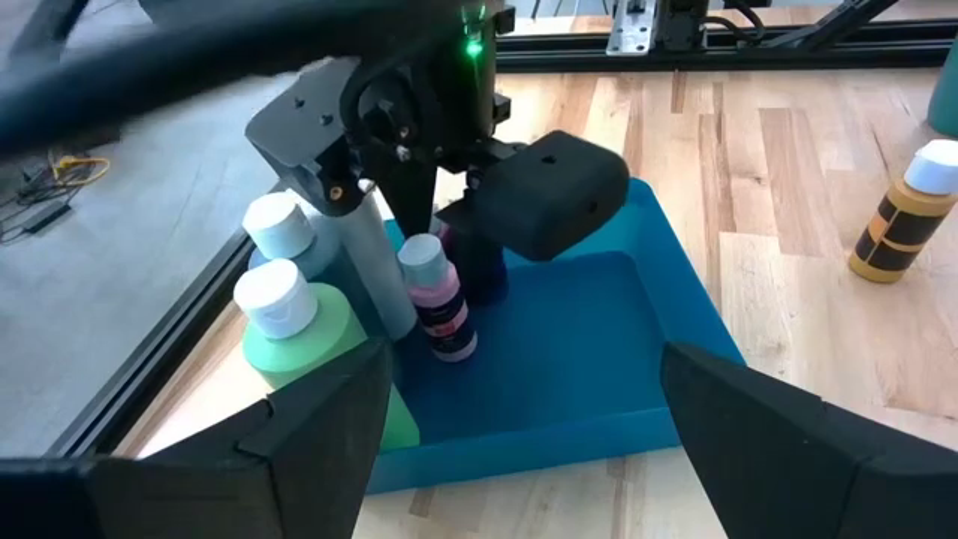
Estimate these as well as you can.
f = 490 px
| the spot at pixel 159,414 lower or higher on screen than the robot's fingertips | lower |
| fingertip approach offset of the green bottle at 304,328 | 3.5 inches |
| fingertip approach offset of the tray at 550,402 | 6.9 inches |
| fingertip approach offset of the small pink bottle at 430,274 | 6.8 inches |
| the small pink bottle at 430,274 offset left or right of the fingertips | 1.7 inches left |
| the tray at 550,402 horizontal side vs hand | right |
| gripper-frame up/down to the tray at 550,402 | 5.2 inches down |
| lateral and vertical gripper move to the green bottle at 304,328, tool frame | 3.4 inches left and 1.4 inches down |
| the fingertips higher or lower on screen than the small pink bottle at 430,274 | lower |
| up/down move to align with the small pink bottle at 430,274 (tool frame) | 1.7 inches down |
